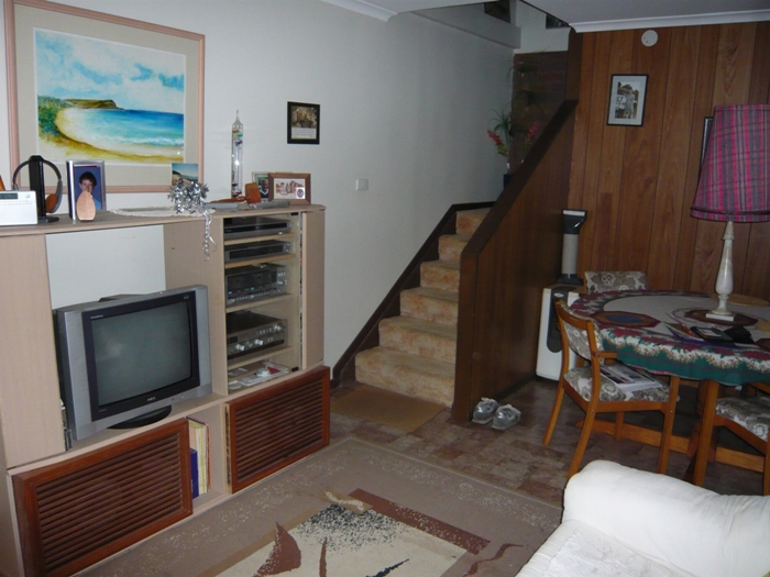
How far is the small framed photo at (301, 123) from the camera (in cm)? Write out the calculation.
Edge pixels: (303, 102), (303, 144)
Actual size: about 23.8 cm
Size in the image = 144 - 102 = 42 px
Focal length: about 620 px
Depth = focal length * actual size / size in the image = 620 * 23.8 / 42 = 351.3 cm
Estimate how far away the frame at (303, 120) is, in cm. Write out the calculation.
Edge pixels: (303, 102), (303, 144)
Actual size: about 23.8 cm
Size in the image = 144 - 102 = 42 px
Depth = focal length * actual size / size in the image = 620 * 23.8 / 42 = 351.3 cm
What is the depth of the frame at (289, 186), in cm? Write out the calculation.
Edge pixels: (268, 188), (310, 188)
Actual size: about 22.4 cm
Size in the image = 310 - 268 = 42 px
Depth = focal length * actual size / size in the image = 620 * 22.4 / 42 = 330.7 cm
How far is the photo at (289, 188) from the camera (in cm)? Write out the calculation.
Edge pixels: (268, 188), (310, 188)
Actual size: about 22.5 cm
Size in the image = 310 - 268 = 42 px
Depth = focal length * actual size / size in the image = 620 * 22.5 / 42 = 332.1 cm
